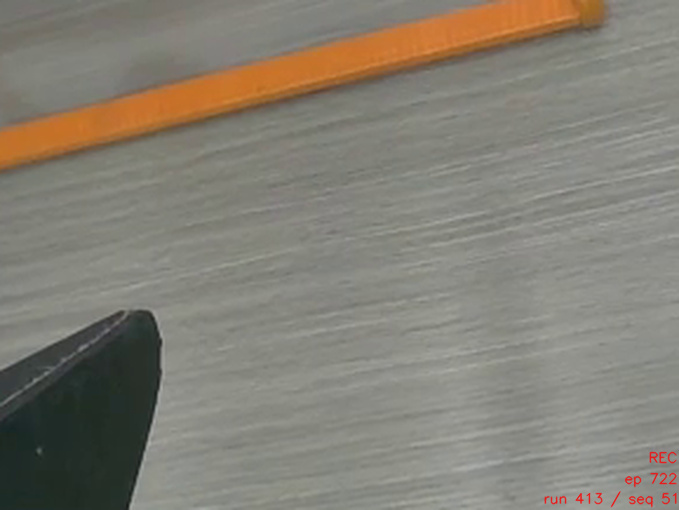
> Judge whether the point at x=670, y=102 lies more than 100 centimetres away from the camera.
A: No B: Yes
A
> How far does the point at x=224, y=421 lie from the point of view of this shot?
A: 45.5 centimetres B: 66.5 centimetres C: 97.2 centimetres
A
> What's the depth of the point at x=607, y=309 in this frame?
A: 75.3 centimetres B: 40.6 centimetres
B
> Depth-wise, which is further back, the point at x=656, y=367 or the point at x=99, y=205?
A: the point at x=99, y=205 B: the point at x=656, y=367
A
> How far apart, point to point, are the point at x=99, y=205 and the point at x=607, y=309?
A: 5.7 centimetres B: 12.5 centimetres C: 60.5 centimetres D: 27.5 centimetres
D
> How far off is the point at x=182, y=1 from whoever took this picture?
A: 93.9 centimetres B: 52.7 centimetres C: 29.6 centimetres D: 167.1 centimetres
B
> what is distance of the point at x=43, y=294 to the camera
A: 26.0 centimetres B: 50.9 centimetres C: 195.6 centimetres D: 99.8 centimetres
B
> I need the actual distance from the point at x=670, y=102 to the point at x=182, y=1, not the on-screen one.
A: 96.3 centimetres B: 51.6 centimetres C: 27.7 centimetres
C
